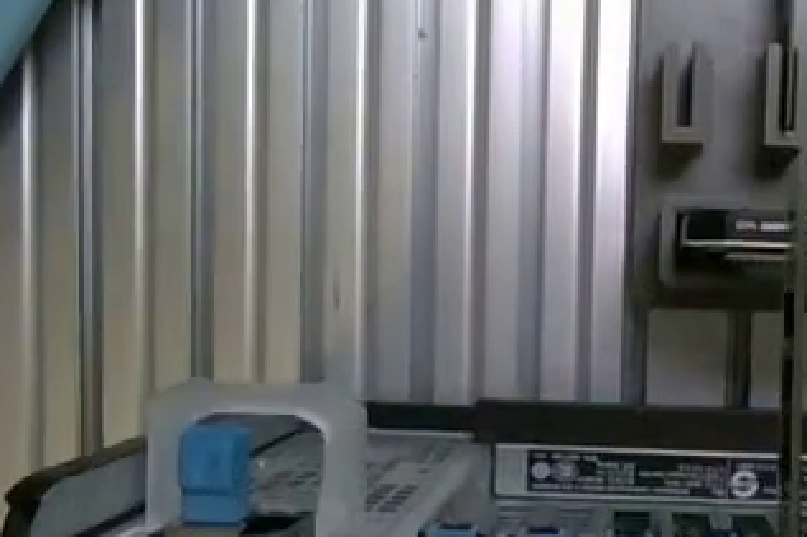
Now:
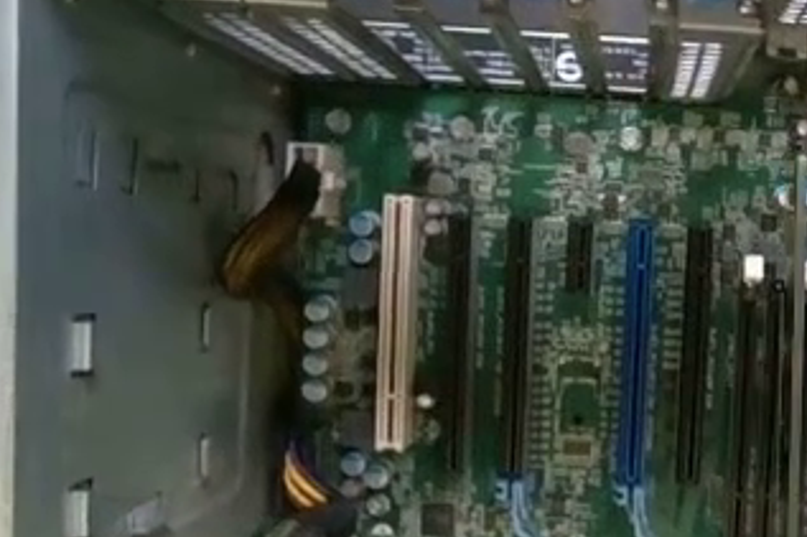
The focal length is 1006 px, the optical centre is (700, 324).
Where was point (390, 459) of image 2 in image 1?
out of view
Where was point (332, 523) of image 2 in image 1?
out of view
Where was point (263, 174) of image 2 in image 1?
out of view
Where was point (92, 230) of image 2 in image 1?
out of view
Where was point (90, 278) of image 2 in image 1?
out of view
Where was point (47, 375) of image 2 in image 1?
out of view
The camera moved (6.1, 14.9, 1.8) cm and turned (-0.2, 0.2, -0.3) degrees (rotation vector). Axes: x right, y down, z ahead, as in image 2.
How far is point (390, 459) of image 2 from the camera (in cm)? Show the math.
In image 1: out of view, so can't triangulate
Depth by eye ≈ 35.1 cm
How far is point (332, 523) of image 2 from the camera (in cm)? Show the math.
In image 1: out of view, so can't triangulate
Depth by eye ≈ 29.0 cm
